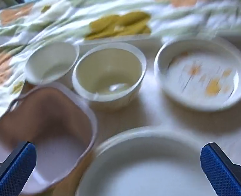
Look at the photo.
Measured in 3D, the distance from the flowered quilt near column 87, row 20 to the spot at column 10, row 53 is 390mm.
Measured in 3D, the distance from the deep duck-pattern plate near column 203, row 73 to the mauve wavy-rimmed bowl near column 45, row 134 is 303mm.
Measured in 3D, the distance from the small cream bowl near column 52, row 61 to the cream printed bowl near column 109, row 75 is 129mm.
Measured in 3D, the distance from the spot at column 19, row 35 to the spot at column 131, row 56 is 741mm.
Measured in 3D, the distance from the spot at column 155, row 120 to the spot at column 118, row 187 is 119mm.
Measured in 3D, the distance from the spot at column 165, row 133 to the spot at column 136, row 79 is 117mm.
